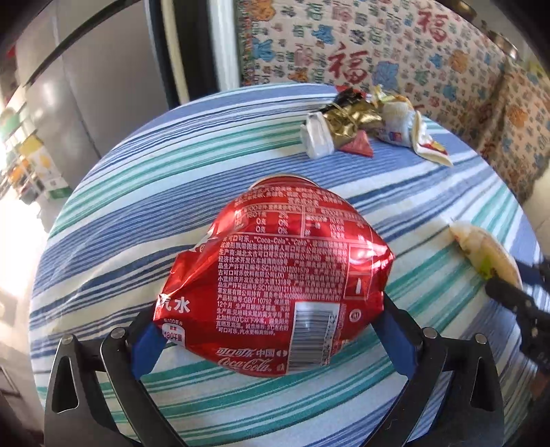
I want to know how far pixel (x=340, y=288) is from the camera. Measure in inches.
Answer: It's 2.9 inches away.
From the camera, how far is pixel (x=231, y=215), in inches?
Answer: Roughly 3.2 inches.
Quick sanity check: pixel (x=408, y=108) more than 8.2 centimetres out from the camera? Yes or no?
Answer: yes
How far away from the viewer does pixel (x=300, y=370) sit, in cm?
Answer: Maybe 7.4 centimetres.
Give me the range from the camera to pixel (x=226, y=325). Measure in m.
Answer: Somewhere near 0.069 metres.
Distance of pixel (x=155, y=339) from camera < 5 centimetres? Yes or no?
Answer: no
